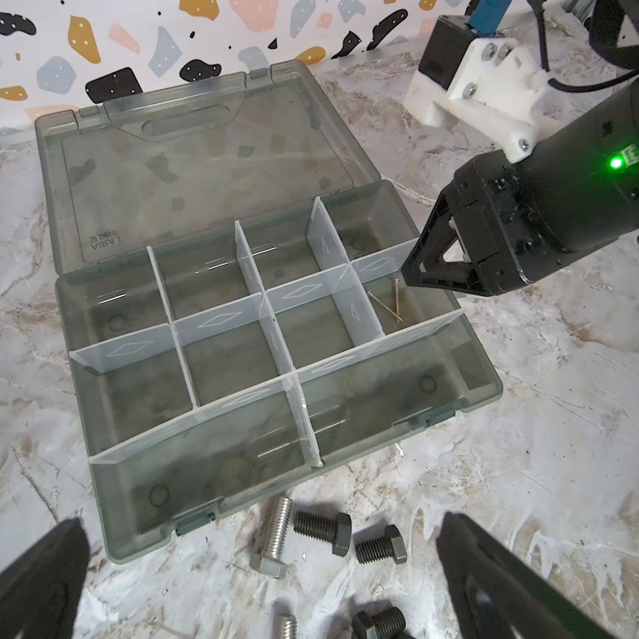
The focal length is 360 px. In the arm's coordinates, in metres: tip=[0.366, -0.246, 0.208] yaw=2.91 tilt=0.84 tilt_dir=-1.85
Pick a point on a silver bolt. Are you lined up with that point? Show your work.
Silver bolt: pixel (272, 534)
Going straight down, the gripper lands at: (249, 510)
Gap right in the image ≈ 0.018 m
Gap up in the image ≈ -0.016 m
Image right, in the arm's axes = (cos(yaw), sin(yaw)) = (cos(2.91), sin(2.91)) = (-0.973, 0.230)
Image up, in the arm's axes = (-sin(yaw), cos(yaw)) = (-0.230, -0.973)
Move = gap right * image right + gap up * image up = 0.018 * (-0.973, 0.230) + (-0.016) * (-0.230, -0.973) = (-0.014, 0.020) m
Target = tip + move = (0.366, -0.246) + (-0.014, 0.020) = (0.352, -0.226) m
Length of the move = sqrt((-0.014)^2 + 0.020^2) = 0.024 m
Lined up (within 0.02 m)? 0.024 >= 0.02, so no
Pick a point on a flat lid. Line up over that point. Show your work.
Flat lid: pixel (203, 165)
Going straight down, the gripper lands at: (249, 510)
Gap right in the image ≈ -0.051 m
Gap up in the image ≈ 0.307 m
Image right, in the arm's axes = (cos(yaw), sin(yaw)) = (cos(2.91), sin(2.91)) = (-0.973, 0.230)
Image up, in the arm's axes = (-sin(yaw), cos(yaw)) = (-0.230, -0.973)
Move = gap right * image right + gap up * image up = -0.051 * (-0.973, 0.230) + 0.307 * (-0.230, -0.973) = (-0.021, -0.310) m
Target = tip + move = (0.366, -0.246) + (-0.021, -0.310) = (0.345, -0.556) m
Length of the move = sqrt((-0.021)^2 + (-0.310)^2) = 0.311 m
Lined up before moving (within 0.02 m)? 0.311 >= 0.02, so no
